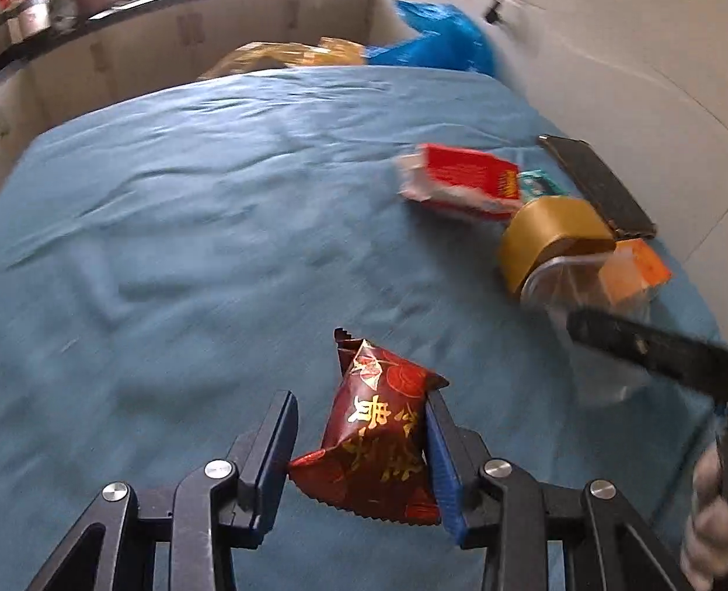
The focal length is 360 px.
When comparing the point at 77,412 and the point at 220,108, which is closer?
the point at 77,412

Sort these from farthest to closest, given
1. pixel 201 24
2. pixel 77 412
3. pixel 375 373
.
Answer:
pixel 201 24, pixel 77 412, pixel 375 373

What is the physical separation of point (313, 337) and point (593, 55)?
61.5 cm

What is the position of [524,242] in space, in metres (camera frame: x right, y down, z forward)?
(0.088, -0.030, 0.182)

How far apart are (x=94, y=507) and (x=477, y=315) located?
19.9cm

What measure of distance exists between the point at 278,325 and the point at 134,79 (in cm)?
149.0

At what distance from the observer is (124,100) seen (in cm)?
107.0

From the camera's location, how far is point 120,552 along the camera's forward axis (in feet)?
0.143

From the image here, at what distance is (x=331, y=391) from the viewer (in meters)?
0.166

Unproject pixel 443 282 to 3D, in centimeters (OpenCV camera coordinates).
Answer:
(4.8, -0.8, 21.3)

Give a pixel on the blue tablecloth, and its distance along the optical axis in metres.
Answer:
(156, 269), 0.197 metres

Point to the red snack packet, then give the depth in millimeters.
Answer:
(375, 444), 95 millimeters

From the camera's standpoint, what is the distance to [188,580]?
0.040 metres

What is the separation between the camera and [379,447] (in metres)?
0.095

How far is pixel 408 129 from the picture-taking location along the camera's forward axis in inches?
12.75

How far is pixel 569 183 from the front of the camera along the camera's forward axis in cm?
31.2

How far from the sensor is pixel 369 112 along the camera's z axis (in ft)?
1.111

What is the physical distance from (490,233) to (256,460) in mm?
221

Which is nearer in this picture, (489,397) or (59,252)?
(489,397)
